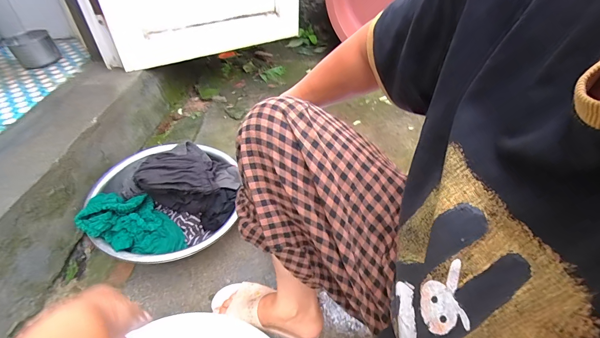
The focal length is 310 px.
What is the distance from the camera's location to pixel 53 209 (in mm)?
747

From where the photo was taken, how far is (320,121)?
1.308 feet

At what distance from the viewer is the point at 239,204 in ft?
1.590

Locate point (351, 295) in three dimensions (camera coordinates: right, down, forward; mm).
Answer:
(66, 162, 396)

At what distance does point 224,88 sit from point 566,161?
1423mm

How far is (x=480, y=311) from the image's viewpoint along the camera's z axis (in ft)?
0.578

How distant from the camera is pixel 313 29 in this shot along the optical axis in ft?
5.897

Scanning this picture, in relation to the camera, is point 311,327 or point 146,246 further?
point 146,246

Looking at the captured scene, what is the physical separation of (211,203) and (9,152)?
1.749ft

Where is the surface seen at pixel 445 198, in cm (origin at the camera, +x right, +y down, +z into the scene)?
(10.4, 2.1, 22.0)

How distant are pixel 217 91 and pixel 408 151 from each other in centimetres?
88.1

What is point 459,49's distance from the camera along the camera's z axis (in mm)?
259

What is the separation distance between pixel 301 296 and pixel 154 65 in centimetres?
110.0

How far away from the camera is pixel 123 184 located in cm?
85.3

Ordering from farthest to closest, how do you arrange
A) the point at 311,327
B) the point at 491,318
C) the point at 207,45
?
the point at 207,45 → the point at 311,327 → the point at 491,318

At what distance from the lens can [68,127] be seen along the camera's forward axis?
0.867m

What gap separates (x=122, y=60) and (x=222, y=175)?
29.32 inches

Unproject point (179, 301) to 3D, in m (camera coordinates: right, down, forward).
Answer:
(-0.278, 0.305, 0.713)

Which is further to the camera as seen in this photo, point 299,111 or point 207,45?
point 207,45

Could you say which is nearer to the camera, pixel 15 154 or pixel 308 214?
pixel 308 214

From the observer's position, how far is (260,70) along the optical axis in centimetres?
158.4

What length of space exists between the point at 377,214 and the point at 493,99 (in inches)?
8.04

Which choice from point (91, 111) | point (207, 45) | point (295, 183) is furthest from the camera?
point (207, 45)
